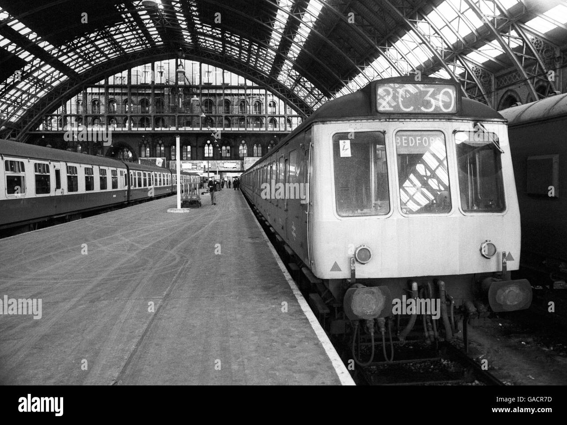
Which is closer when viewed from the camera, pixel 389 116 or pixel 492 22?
pixel 389 116

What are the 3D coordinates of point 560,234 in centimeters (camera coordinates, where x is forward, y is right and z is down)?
(627, 396, 32)

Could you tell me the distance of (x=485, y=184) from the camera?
16.6 ft

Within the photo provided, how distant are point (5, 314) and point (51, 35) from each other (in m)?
41.6

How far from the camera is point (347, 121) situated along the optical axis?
4.95 meters

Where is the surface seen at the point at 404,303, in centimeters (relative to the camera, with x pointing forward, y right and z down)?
(491, 135, 101)

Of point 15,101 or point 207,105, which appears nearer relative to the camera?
point 15,101

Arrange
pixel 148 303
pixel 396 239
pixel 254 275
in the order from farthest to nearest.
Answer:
pixel 254 275
pixel 148 303
pixel 396 239

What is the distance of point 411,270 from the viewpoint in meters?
4.87

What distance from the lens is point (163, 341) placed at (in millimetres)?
4673

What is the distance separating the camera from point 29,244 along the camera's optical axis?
11.1 meters

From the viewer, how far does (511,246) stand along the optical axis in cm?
506

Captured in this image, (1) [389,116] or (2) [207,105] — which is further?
(2) [207,105]

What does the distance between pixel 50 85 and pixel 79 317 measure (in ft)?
184

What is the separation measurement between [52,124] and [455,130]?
214 feet

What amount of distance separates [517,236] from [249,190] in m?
24.5

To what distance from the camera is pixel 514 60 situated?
724 inches

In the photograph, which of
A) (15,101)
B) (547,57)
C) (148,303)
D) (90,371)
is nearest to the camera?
(90,371)

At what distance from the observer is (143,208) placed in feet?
82.9

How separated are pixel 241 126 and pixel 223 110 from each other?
3.47 meters

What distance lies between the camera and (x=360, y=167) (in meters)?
4.95

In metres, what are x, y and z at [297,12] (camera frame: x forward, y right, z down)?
(30.45, 0.98, -13.81)

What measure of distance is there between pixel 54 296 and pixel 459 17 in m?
21.1
